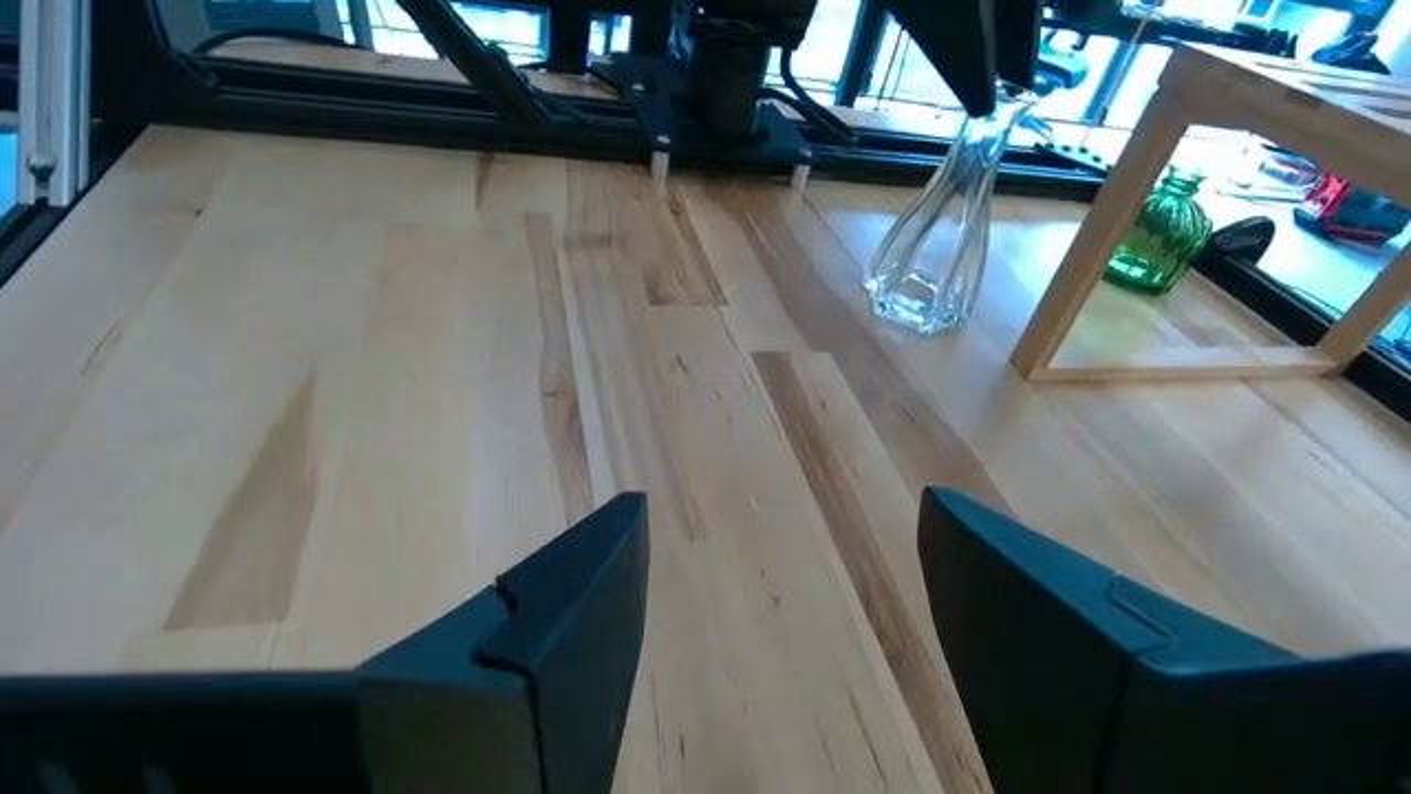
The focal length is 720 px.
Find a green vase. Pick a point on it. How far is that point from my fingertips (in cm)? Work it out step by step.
Where the fingertips would meet: pixel (788, 520), depth ≈ 10.9 cm
Green vase: pixel (1169, 234), depth ≈ 49.3 cm
Ahead = object depth - fingertip depth = 49.3 - 10.9 = 38.4 cm
Right of the fingertips ≈ 30.2 cm
Down from the fingertips ≈ -13.2 cm
Distance = √(ahead² + right² + down²) = √(38.4² + 30.2² + (-13.2)²) = 50.6 cm
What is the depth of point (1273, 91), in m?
0.260
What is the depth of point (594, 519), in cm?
9.3
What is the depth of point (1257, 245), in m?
0.556
